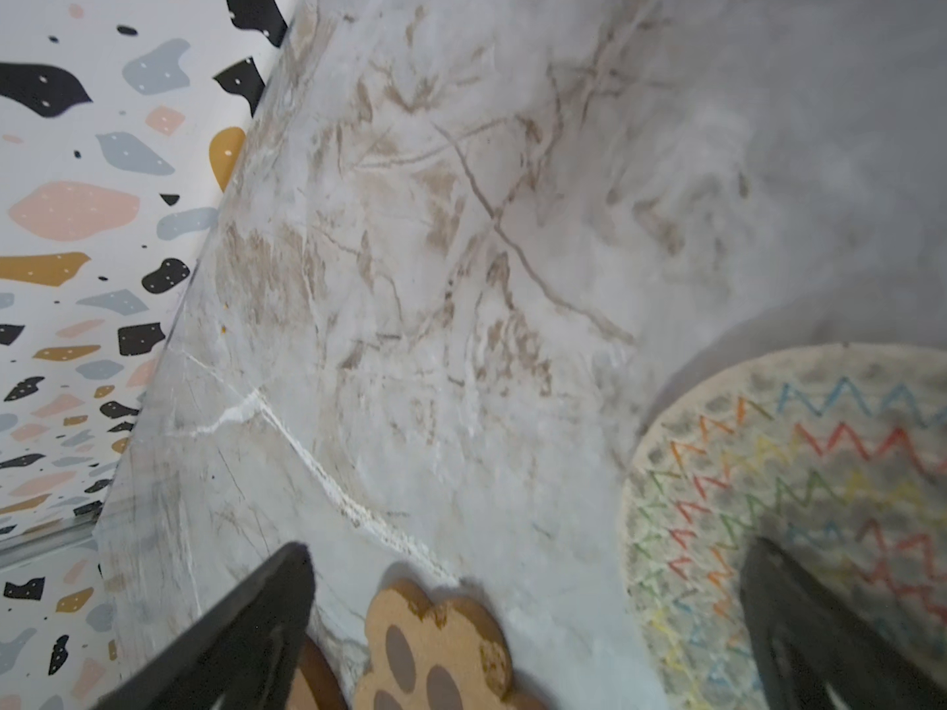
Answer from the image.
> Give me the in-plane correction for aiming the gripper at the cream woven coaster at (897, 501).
Right: 6.7 centimetres; up: 2.3 centimetres
